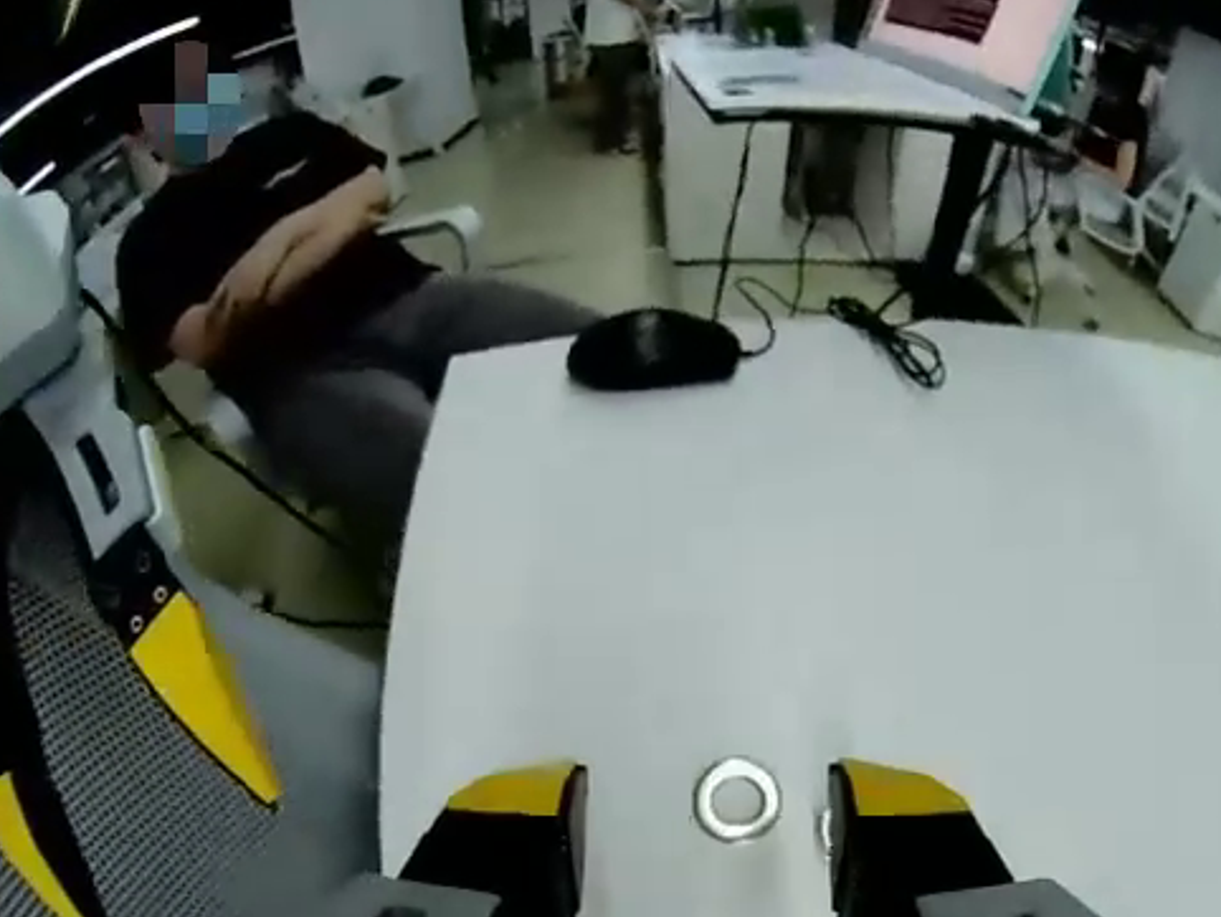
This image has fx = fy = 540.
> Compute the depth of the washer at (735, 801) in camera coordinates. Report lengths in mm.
The depth is 202 mm.
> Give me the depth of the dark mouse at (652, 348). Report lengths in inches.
Roughly 12.9 in.
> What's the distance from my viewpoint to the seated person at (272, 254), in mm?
Maybe 547 mm.
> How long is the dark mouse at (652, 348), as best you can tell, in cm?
Somewhere around 11.3 cm.
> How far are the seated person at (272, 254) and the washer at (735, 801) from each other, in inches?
It comes to 35.7 in.
